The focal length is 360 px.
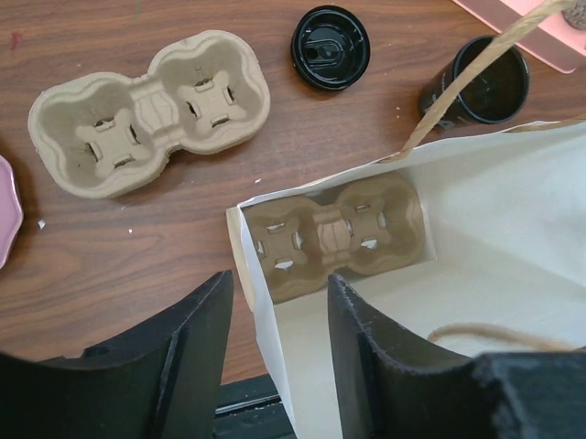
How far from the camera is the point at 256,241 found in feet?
1.366

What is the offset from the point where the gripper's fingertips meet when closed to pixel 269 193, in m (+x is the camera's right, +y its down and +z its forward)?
(-0.026, -0.058, 0.263)

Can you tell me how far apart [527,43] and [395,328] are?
543mm

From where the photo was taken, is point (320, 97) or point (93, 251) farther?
point (320, 97)

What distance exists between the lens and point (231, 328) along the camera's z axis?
41.3 cm

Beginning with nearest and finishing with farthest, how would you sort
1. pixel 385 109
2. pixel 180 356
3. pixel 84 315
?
pixel 180 356 → pixel 84 315 → pixel 385 109

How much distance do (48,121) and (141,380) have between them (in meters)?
0.344

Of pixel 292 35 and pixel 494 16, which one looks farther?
pixel 494 16

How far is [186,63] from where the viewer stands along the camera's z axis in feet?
1.114

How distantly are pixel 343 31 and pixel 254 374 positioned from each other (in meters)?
0.411

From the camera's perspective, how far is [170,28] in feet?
1.282

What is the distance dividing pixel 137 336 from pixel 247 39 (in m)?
0.403

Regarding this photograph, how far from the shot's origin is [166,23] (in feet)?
1.279

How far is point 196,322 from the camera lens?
0.094 m

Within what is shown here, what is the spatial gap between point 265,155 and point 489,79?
0.268 m

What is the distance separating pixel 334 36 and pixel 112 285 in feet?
1.225

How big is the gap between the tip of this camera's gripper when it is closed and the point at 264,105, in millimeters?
243

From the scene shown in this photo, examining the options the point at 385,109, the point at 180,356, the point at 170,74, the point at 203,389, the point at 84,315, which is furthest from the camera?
the point at 385,109

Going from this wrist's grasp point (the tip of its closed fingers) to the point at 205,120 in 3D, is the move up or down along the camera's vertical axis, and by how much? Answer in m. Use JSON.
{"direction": "up", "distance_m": 0.133}

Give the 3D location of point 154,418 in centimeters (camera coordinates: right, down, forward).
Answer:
(-2.7, 3.7, 6.7)

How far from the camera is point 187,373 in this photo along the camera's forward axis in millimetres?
86

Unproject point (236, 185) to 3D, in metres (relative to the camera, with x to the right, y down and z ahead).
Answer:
(-0.071, -0.043, 0.410)

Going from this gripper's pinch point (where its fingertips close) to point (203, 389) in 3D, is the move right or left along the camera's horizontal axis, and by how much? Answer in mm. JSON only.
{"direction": "left", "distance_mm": 19}

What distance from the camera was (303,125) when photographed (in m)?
0.423

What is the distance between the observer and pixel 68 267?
37.7 cm

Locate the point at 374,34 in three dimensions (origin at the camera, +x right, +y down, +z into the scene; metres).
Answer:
(0.093, -0.233, 0.437)

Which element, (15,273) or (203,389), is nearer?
(203,389)
